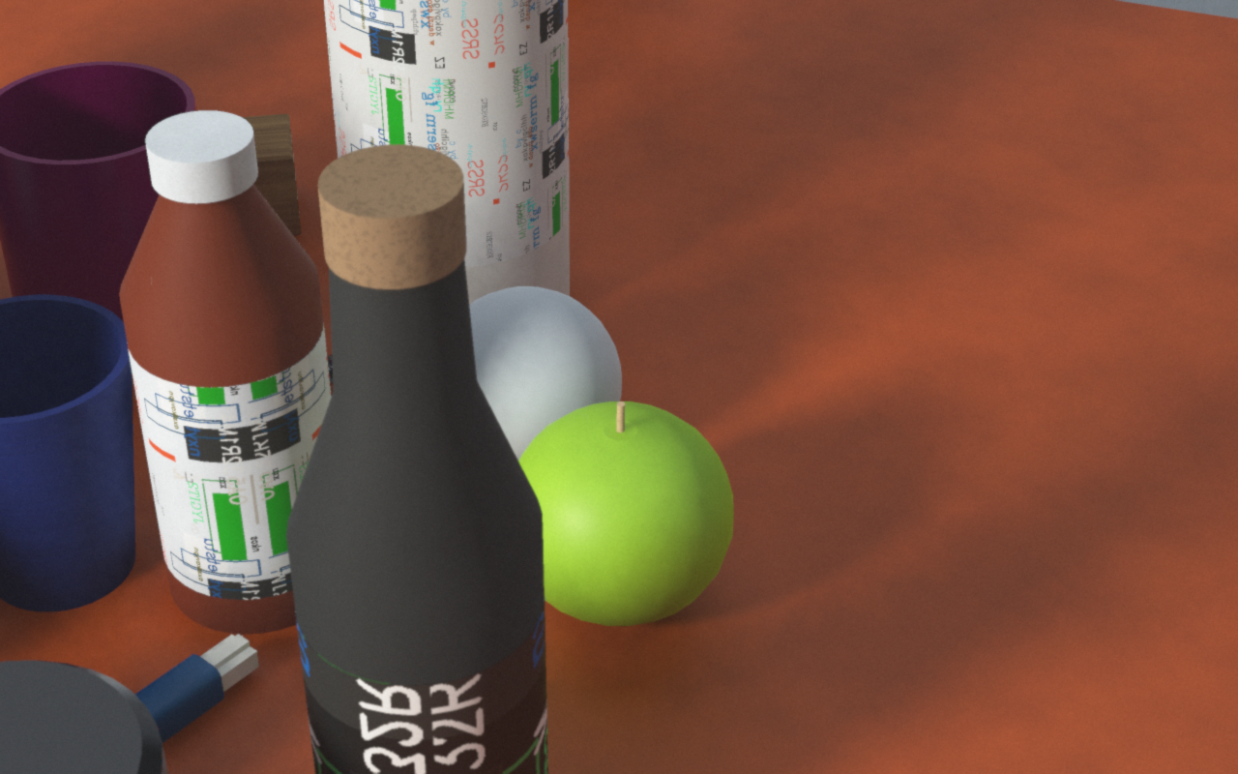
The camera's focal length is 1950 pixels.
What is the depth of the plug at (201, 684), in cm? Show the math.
Physical span ≈ 1.6 cm
Edge pixels: (184, 660), (214, 704)
Apparent span = √((214 − 184)² + (704 − 660)²) = 53 px
Depth = focal length × physical span / apparent span = 1950 × 1.6 / 53 = 58.9 cm
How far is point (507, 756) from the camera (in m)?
0.47
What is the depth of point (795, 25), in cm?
98.0
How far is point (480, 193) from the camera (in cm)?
70.8
